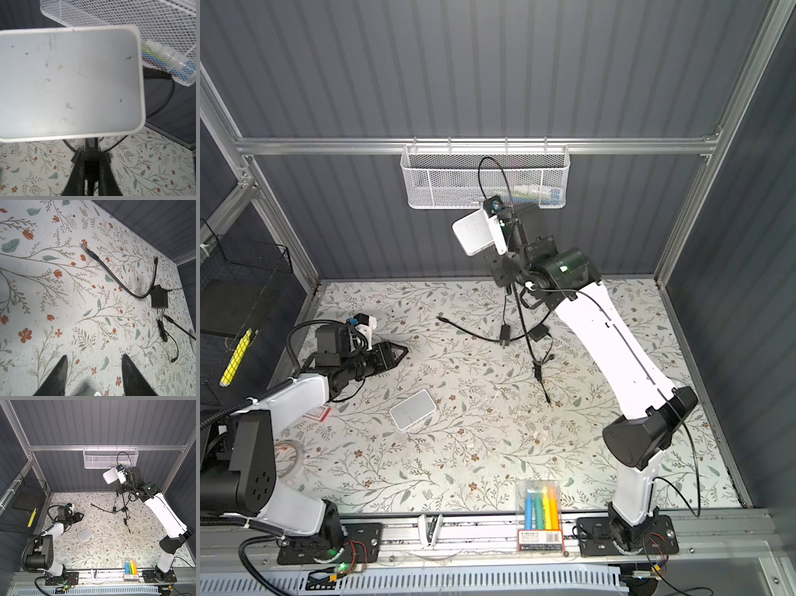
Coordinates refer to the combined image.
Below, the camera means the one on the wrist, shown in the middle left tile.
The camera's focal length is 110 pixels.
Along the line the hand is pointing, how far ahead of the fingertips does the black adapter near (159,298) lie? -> 0.279 m
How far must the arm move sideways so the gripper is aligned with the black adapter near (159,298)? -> 0.231 m to the right
